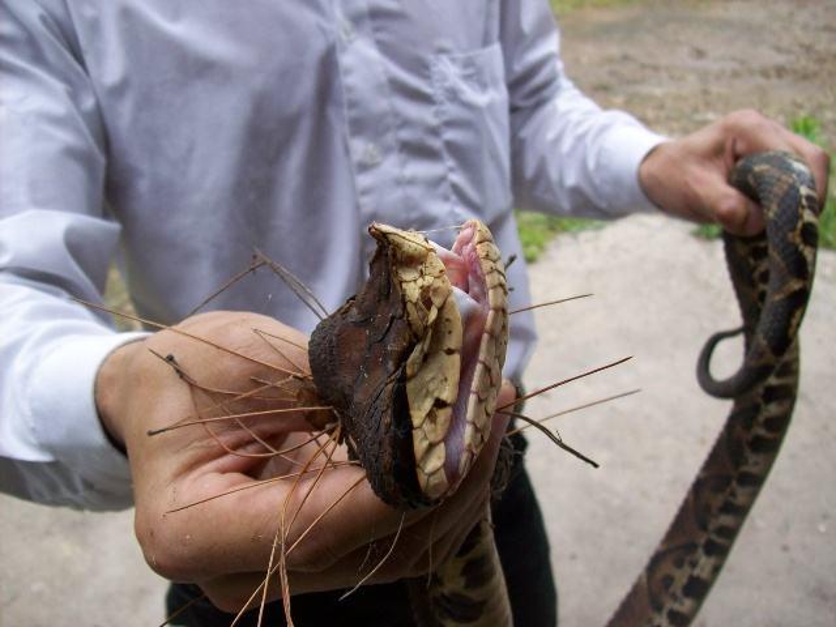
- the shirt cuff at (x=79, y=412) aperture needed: 7.0 centimetres
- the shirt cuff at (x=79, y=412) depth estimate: 55.9 centimetres
